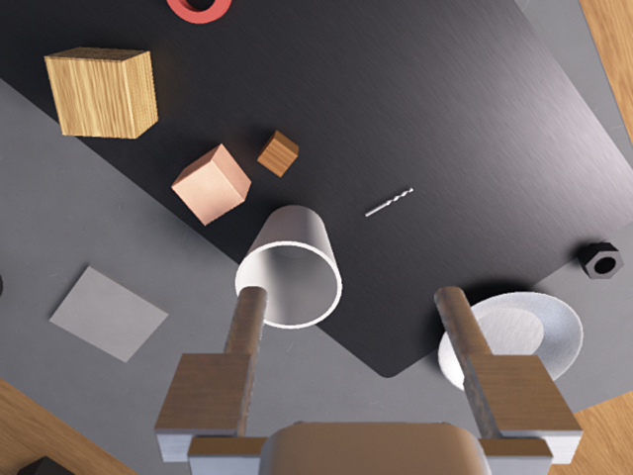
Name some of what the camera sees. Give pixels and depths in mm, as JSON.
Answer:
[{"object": "cube", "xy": [278, 153], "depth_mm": 378}, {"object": "tile", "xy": [109, 314], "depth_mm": 493}, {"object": "block", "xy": [212, 185], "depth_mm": 372}, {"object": "nut", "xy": [605, 264], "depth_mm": 449}, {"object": "cup", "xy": [293, 268], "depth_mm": 440}, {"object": "plate", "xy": [522, 332], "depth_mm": 496}]

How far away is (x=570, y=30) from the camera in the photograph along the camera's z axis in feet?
1.160

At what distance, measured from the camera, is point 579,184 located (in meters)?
0.414

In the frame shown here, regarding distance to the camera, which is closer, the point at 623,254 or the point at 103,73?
the point at 103,73

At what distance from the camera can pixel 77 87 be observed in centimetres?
32.3

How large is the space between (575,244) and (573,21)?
8.19 inches

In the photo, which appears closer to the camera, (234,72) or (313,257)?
(234,72)

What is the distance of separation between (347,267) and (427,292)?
0.091 meters

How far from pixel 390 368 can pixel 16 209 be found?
1.414ft

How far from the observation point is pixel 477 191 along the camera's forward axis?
1.375 feet

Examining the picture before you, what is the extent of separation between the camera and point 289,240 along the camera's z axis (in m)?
0.343

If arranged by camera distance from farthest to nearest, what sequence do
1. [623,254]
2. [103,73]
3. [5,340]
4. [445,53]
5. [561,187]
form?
[5,340] > [623,254] > [561,187] > [445,53] > [103,73]

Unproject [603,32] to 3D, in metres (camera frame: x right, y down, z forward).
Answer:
(0.685, -0.489, 1.071)

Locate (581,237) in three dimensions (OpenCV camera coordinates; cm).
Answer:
(26.0, 0.0, 44.1)

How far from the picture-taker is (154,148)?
40.3cm

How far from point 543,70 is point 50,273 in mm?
508

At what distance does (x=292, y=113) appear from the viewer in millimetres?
386

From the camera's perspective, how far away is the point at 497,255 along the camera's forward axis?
0.453 meters
